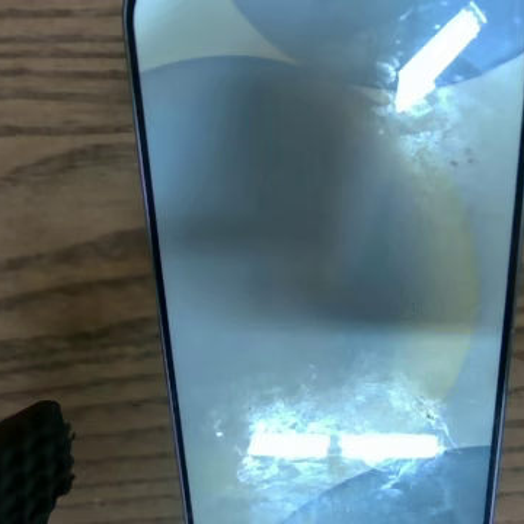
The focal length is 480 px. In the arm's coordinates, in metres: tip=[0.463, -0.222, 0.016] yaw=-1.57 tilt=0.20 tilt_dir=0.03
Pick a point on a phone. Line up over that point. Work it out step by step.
Phone: pixel (335, 111)
Going straight down, the gripper lands at: (293, 389)
Gap right in the image: about 0.007 m
Gap up in the image: about 0.062 m
Image right, in the arm's axes = (cos(yaw), sin(yaw)) = (cos(-1.57), sin(-1.57)) = (0.001, -1.000)
Image up, in the arm's axes = (-sin(yaw), cos(yaw)) = (1.000, 0.001)
Move = gap right * image right + gap up * image up = 0.007 * (0.001, -1.000) + 0.062 * (1.000, 0.001) = (0.062, -0.007) m
Goal = tip + move = (0.463, -0.222) + (0.062, -0.007) = (0.525, -0.229) m
Length of the move = sqrt(0.062^2 + (-0.007)^2) = 0.062 m
Lined up before the move (within 0.02 m)? 0.062 >= 0.02, so no
